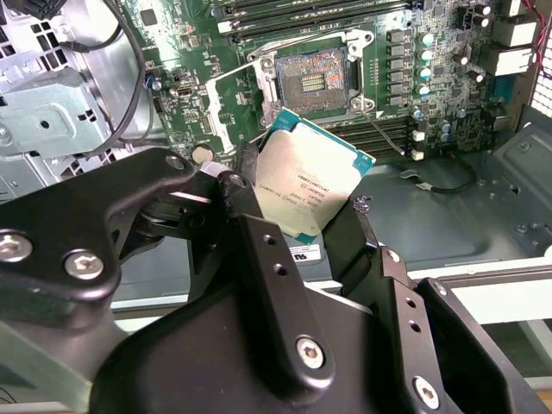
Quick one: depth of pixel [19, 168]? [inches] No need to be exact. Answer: Around 10 inches.
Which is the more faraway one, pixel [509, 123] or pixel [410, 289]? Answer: Pixel [509, 123].
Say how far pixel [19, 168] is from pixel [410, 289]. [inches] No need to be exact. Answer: Around 11 inches.
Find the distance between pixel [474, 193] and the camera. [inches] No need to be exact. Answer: Around 11 inches.
